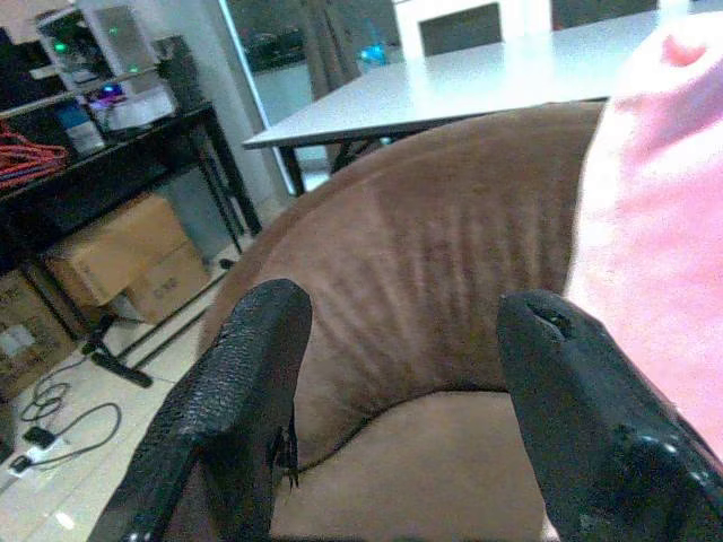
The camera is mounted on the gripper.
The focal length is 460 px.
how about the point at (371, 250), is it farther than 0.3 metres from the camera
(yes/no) Yes
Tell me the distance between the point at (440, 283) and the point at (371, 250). Around 0.108 metres
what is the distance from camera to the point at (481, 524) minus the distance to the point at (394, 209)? Around -0.137 metres
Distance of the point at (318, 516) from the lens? Around 0.587 metres
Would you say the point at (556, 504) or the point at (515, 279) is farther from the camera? The point at (515, 279)
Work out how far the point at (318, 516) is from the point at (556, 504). Around 0.588 metres
